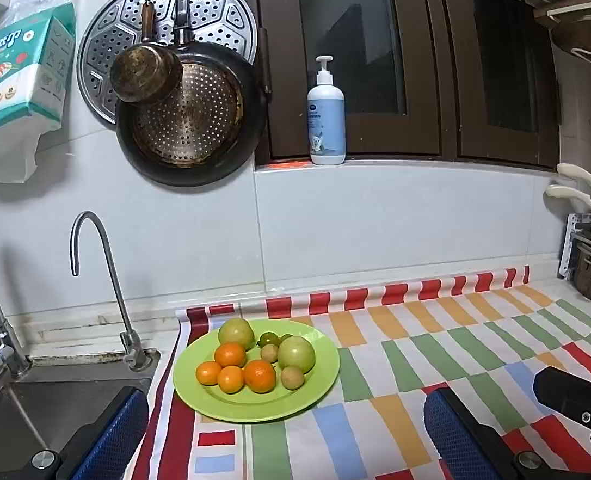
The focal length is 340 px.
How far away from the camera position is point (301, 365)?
390 millimetres

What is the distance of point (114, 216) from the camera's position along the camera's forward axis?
0.492 m

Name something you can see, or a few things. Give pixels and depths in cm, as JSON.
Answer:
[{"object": "cloth", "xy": [361, 458], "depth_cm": 26.7}]

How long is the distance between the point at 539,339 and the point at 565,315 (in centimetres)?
11.9

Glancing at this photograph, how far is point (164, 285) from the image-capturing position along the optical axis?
535 mm

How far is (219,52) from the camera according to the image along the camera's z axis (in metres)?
0.422

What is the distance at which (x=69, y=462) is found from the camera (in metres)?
0.056

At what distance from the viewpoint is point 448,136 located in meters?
0.607

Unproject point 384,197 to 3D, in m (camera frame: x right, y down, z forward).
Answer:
(0.150, -0.075, 0.551)

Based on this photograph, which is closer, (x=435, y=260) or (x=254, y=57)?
(x=254, y=57)

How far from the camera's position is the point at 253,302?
1.766ft

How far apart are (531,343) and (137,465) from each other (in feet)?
1.867

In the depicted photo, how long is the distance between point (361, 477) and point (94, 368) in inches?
17.55

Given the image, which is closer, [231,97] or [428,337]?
[231,97]

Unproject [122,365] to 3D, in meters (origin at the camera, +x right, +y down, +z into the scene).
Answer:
(-0.281, 0.194, 0.459)

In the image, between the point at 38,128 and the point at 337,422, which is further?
the point at 38,128

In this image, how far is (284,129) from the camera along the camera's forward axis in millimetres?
566

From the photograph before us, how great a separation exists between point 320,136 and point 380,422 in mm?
419
